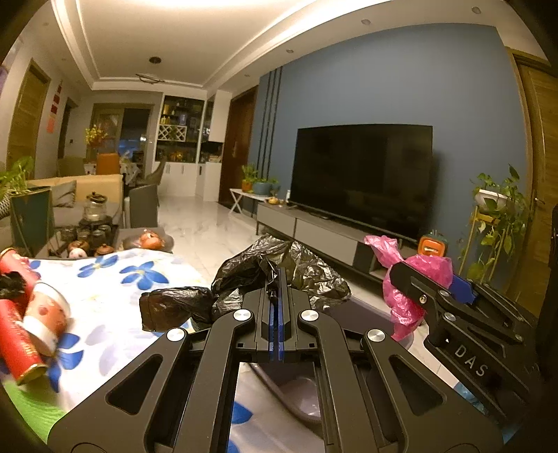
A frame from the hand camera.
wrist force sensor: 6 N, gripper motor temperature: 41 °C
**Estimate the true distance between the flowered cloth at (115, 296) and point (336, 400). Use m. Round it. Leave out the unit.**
0.3

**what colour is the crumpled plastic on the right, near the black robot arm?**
it's pink.

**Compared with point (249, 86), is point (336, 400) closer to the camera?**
yes

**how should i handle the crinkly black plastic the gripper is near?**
pinch it gently and lift slowly, since thin plastic can tear or snag.

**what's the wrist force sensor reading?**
6 N

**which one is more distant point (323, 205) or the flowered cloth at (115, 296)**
point (323, 205)

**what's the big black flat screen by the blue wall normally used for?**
it's normally used for watching shows and movies.

